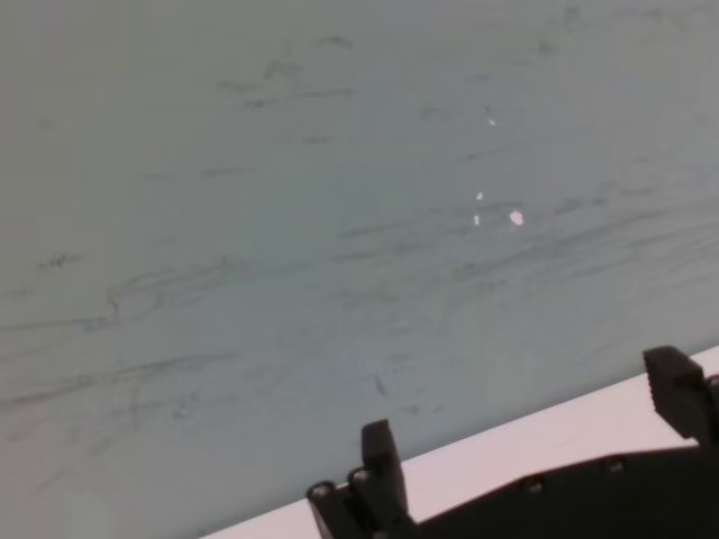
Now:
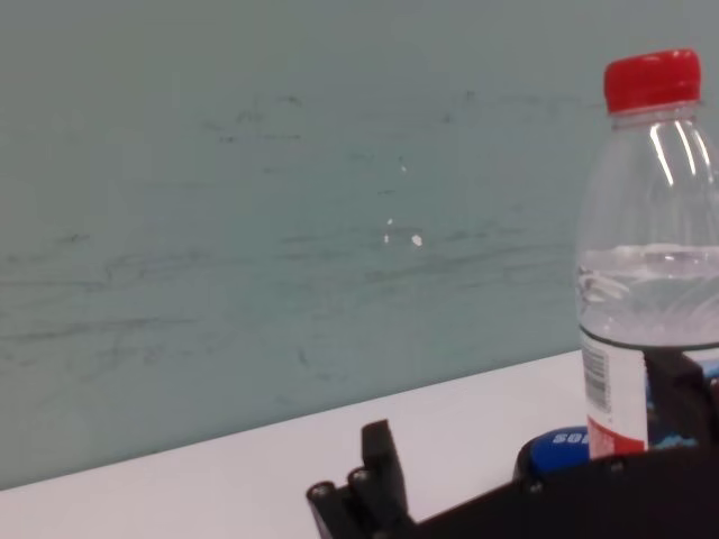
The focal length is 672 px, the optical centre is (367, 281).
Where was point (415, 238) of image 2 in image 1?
[513, 215]
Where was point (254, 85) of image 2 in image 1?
[284, 25]
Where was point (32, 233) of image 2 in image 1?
[1, 259]
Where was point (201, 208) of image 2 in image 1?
[228, 203]
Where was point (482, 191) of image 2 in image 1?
[597, 143]
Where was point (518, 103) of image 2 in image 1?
[637, 19]
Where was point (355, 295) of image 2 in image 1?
[442, 300]
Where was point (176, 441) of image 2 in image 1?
[226, 517]
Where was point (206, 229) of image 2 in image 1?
[237, 231]
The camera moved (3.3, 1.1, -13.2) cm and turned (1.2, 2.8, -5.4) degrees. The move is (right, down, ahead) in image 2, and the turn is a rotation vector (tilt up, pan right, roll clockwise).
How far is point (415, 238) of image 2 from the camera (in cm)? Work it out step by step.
In image 1: (513, 215)
Lens distortion: small
Without the rotation = (513, 215) rotated by (-1.2, -2.8, 5.4) degrees = (484, 242)
Shift in x = 484 - 415 = 69 px
Pixels from centre = 484 - 367 = 117 px
Depth = (focal length * move right - pixels from centre * move ahead) / shift = (672 * 3.3 - 117 * (-13.2)) / 69 = (2217.6 - (-1544.4)) / 69 = 3762 / 69 = 54.5 cm
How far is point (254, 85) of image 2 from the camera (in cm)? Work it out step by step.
In image 1: (284, 25)
Lens distortion: small
Without the rotation = (284, 25) rotated by (-1.2, -2.8, 5.4) degrees = (275, 31)
Shift in y = 31 - 85 = -54 px
Pixels from centre = 31 - 281 = -250 px
Depth = (focal length * move down - pixels from centre * move ahead) / shift = (672 * 1.1 - (-250) * (-13.2)) / (-54) = (739.2 - 3300) / (-54) = -2560.8 / (-54) = 47.4 cm
